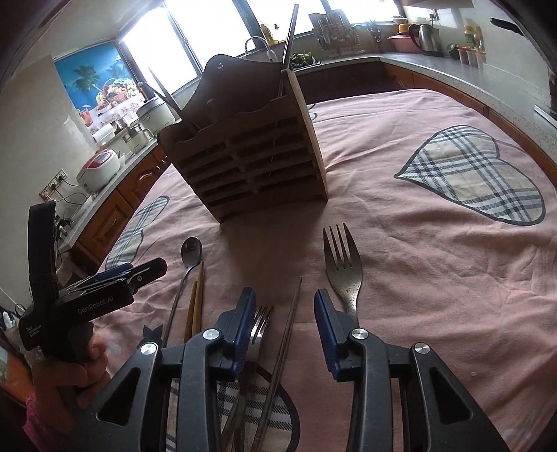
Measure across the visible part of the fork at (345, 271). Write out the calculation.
True size ~ 2.8 cm
Opposite edges: (326, 275), (362, 268)
Apparent size = sqrt((362 - 326)**2 + (275 - 268)**2) = 37 px
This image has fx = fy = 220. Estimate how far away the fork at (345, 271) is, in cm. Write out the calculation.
Distance = focal length * true size / apparent size = 220 * 2.8 / 37 = 16.6 cm
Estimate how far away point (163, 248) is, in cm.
27.3
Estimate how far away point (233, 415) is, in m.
0.11
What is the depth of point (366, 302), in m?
0.14
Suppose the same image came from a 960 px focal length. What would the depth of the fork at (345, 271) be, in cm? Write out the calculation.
Distance = focal length * true size / apparent size = 960 * 2.8 / 37 = 72.6 cm
